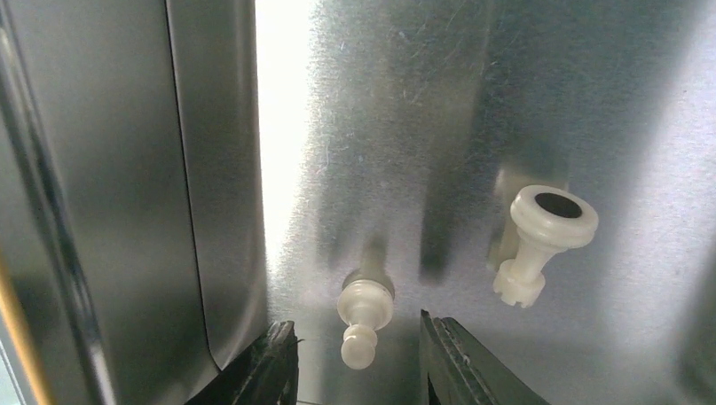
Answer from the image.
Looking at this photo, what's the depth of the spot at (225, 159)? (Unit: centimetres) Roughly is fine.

Approx. 10 cm

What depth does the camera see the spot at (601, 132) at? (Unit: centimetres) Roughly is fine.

Approx. 9 cm

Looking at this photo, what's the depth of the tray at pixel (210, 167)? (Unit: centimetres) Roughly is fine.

Approx. 10 cm

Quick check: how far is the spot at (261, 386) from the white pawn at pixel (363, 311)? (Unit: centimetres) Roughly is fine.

Approx. 4 cm

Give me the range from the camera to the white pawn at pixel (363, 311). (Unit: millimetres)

Approx. 102 mm

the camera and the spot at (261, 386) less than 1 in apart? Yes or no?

No

